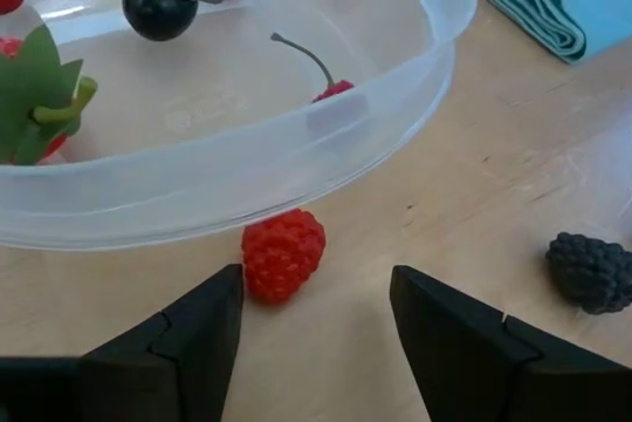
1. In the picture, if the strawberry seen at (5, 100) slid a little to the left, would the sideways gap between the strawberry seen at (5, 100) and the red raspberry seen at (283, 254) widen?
yes
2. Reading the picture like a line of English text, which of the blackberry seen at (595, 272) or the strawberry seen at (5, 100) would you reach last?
the blackberry
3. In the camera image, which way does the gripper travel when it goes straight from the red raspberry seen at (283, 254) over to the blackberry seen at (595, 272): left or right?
right
